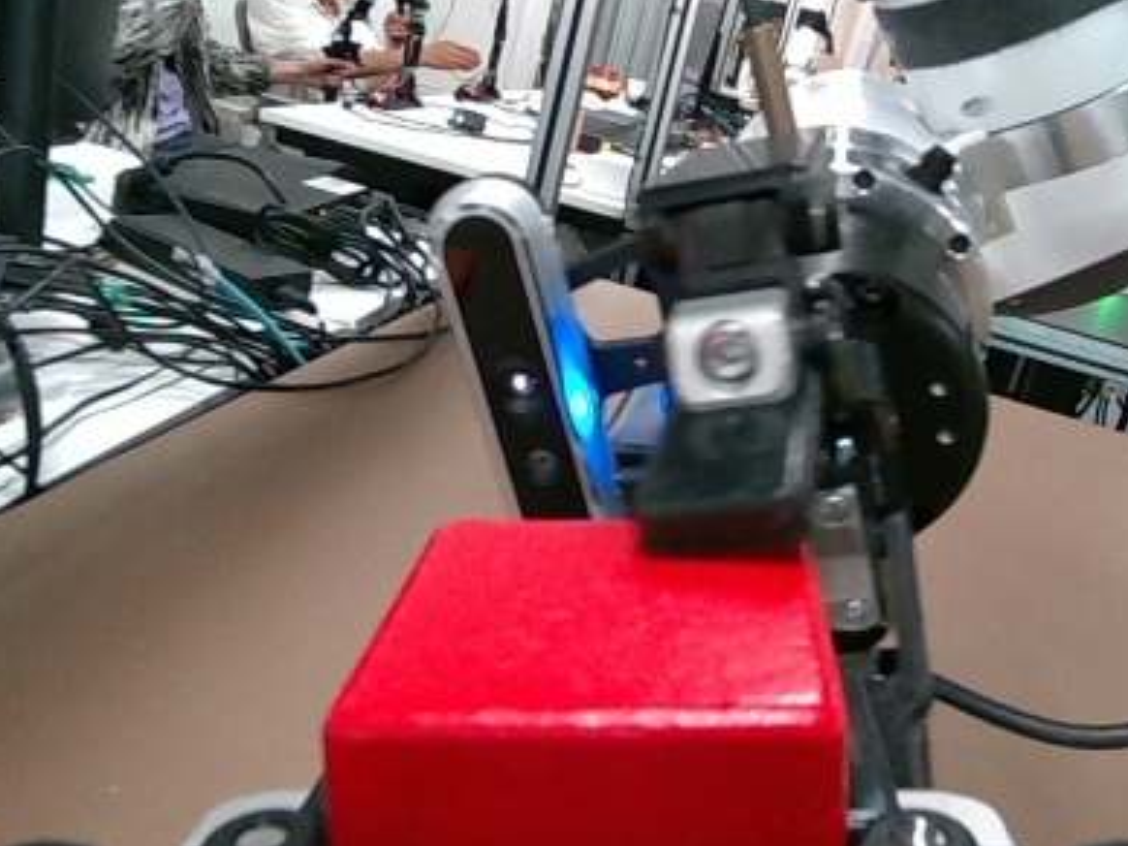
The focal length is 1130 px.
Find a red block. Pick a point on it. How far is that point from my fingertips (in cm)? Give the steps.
Where the fingertips would meet: pixel (618, 735), depth ~ 16.4 cm
Red block: pixel (585, 734), depth ~ 10.4 cm
Forward = object depth - fingertip depth = 10.4 - 16.4 = -6.0 cm
Right of the fingertips ~ 0.1 cm
Down from the fingertips ~ -2.3 cm
Straight-line distance = sqrt(forward**2 + right**2 + down**2) = sqrt((-6.0)**2 + 0.1**2 + (-2.3)**2) = 6.4 cm
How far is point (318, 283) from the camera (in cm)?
112.2
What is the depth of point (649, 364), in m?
0.223
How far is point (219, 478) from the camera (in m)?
0.693
